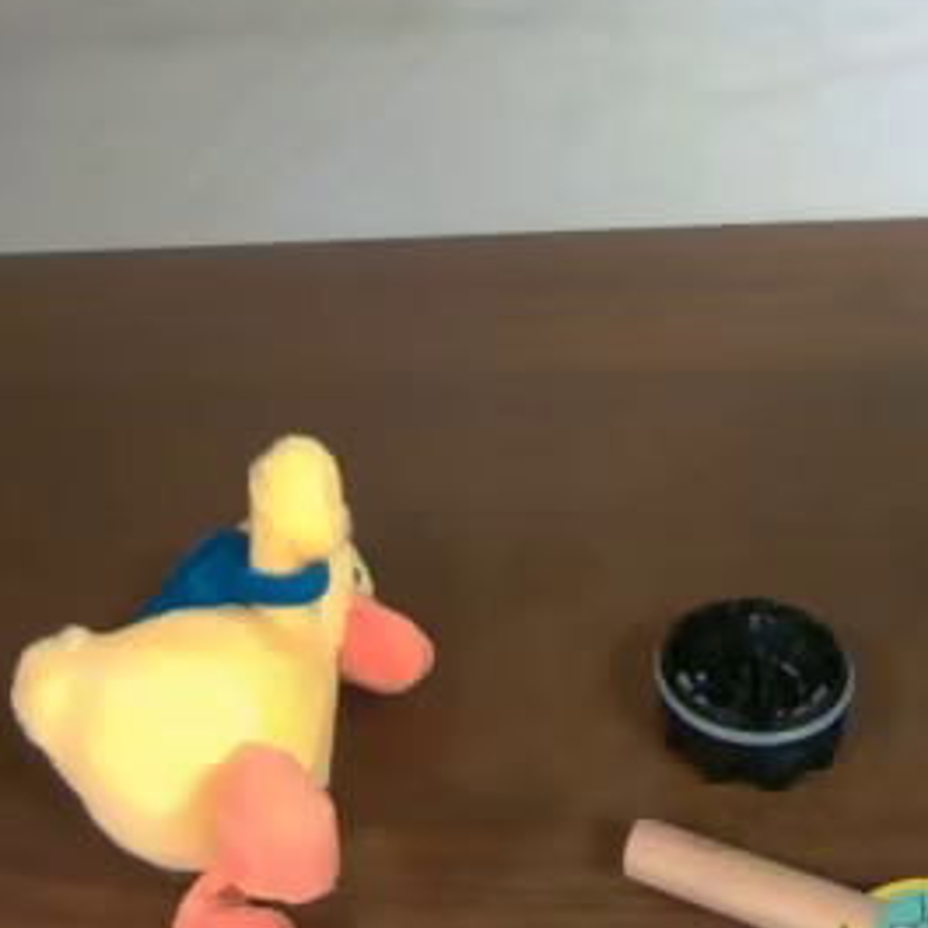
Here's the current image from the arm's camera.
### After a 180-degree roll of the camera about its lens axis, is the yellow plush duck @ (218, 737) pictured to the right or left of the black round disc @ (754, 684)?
right

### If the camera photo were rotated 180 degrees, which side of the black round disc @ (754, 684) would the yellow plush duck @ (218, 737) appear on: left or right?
right

